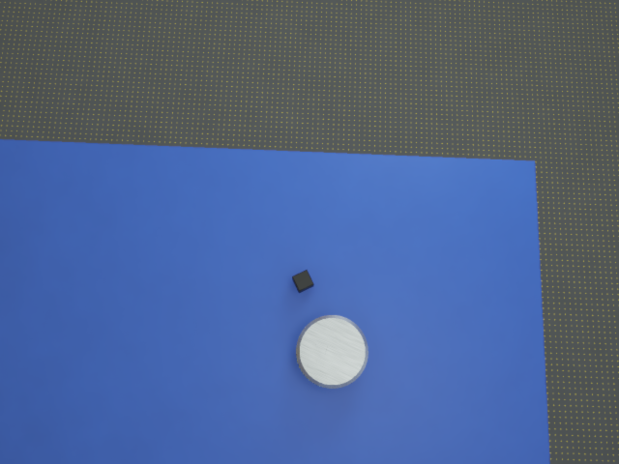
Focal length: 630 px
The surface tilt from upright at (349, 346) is 90°.
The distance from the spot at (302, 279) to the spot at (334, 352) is 9.6 centimetres.
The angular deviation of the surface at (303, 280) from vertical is 90°.
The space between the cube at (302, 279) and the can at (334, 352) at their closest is 3.9 centimetres.
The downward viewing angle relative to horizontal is 77°.
